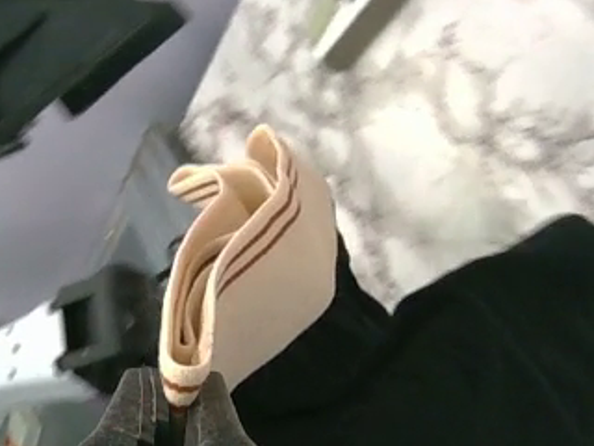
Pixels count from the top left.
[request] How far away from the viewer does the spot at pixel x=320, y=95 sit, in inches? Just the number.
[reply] 22.1
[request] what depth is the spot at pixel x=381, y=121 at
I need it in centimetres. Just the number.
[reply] 50.7
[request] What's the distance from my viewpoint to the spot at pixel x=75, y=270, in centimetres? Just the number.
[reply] 83.8
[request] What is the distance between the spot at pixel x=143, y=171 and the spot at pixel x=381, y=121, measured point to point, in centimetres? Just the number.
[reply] 34.1
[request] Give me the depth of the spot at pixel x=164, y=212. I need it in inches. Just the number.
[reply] 28.2
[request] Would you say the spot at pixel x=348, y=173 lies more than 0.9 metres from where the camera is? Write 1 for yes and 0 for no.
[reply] 0
